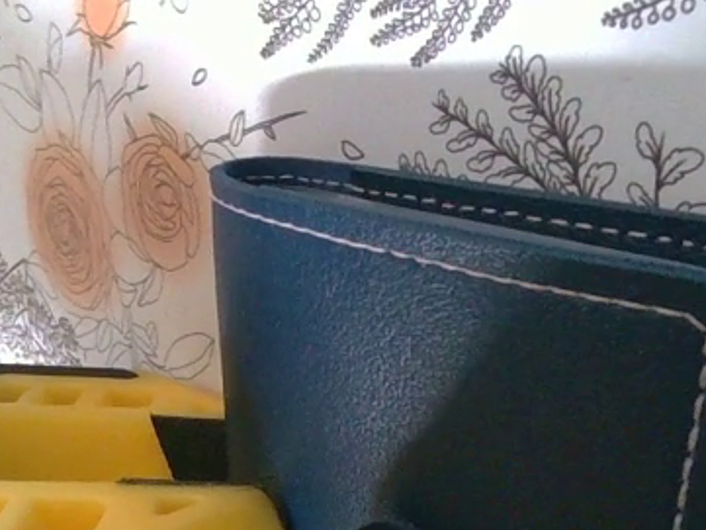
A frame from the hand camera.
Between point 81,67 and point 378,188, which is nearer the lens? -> It's point 378,188.
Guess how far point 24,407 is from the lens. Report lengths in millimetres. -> Somewhere near 131 mm.
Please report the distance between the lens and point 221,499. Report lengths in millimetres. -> About 103 mm.
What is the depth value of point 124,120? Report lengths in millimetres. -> It's 148 mm away.
